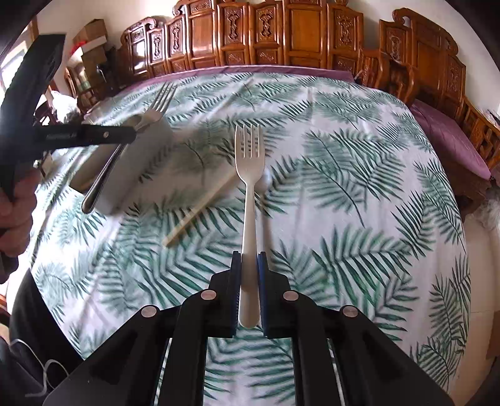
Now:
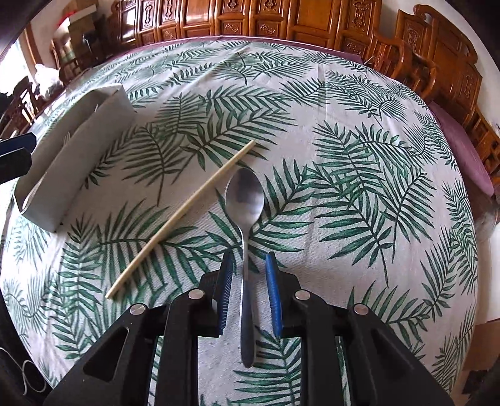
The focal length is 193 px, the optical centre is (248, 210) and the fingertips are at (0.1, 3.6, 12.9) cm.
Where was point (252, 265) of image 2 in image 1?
[265, 212]
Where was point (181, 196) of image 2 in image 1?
[219, 181]
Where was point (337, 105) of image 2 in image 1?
[321, 118]
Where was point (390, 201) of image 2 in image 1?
[360, 175]
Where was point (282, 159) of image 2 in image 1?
[281, 156]
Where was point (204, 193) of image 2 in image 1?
[234, 177]
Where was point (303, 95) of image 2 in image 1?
[295, 114]
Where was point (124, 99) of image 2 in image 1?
[166, 122]
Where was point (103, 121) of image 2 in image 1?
[153, 136]
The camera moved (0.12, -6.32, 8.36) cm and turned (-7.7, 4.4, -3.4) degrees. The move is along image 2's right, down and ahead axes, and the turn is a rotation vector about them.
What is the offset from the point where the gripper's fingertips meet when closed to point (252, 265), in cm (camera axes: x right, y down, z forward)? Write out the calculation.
In image 1: (265, 212)
Lens distortion: small
With the camera's turn undone = (265, 212) rotated by (7.7, -4.4, 3.4) degrees = (251, 187)
Shift in y = 187 - 265 = -78 px
Pixels from centre = 187 - 210 = -23 px
Depth = (focal length * move down - pixels from centre * move ahead) / shift = (193 * (-6.32) - (-23) * 8.36) / (-78) = (-1219.76 - (-192.28)) / (-78) = -1027.48 / (-78) = 13.2 cm
Right of the camera = (x - centre x) * depth / focal length = (252 - 248) * 13.2 / 193 = 0.3 cm
Down from the camera = (y - centre y) * depth / focal length = (265 - 210) * 13.2 / 193 = 3.8 cm
From the fingertips = (right, down, depth) - fingertips = (0.3, 3.8, 13.2) - (0.1, 3.6, 12.9) = (0.2, 0.2, 0.3) cm
Between the fingers? yes
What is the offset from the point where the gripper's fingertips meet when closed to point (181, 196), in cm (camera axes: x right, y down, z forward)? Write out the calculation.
In image 1: (219, 181)
Lens distortion: small
With the camera's turn undone = (219, 181) rotated by (7.7, -4.4, 3.4) degrees = (205, 151)
Shift in y = 151 - 196 = -45 px
Pixels from centre = 151 - 210 = -59 px
Depth = (focal length * move down - pixels from centre * move ahead) / shift = (193 * (-6.32) - (-59) * 8.36) / (-45) = (-1219.76 - (-493.24)) / (-45) = -726.52 / (-45) = 16.1 cm
Right of the camera: about -5.9 cm
Down from the camera: about -1.2 cm
From the fingertips = (right, down, depth) - fingertips = (-5.9, -1.2, 16.1) - (0.1, 3.6, 12.9) = (-6.0, -4.8, 3.2) cm
Between the fingers? no
